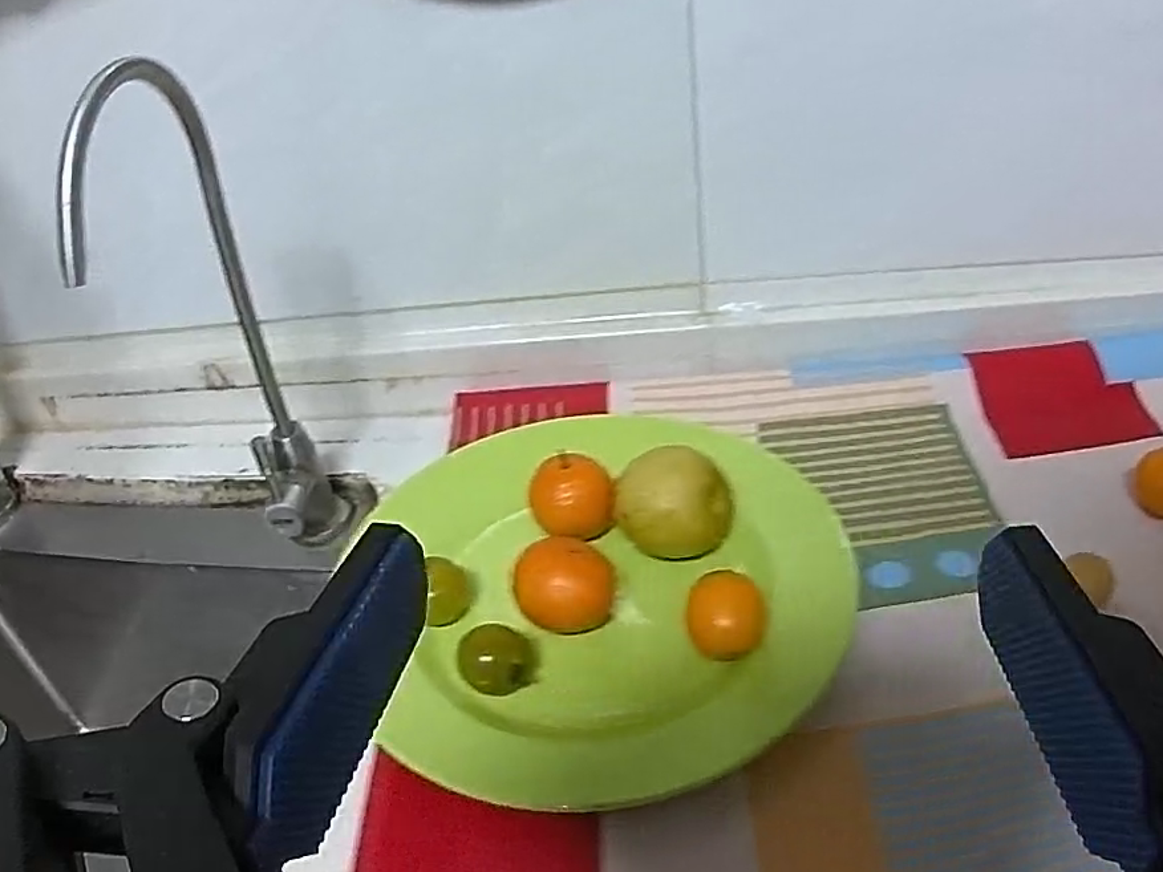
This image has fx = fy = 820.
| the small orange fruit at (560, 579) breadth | 1.5 in |
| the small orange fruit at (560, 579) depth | 11.7 in |
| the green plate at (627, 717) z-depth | 10.7 in |
